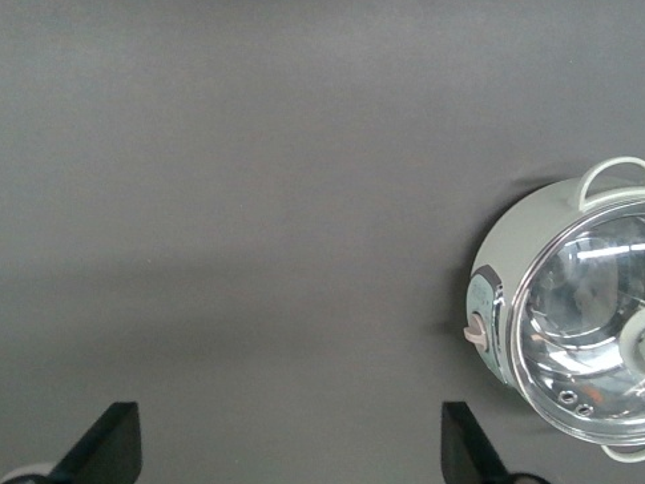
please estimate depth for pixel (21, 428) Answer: Looks like 63.5 centimeters.
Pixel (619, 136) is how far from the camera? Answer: Roughly 55.9 centimeters.
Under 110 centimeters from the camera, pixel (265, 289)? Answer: yes
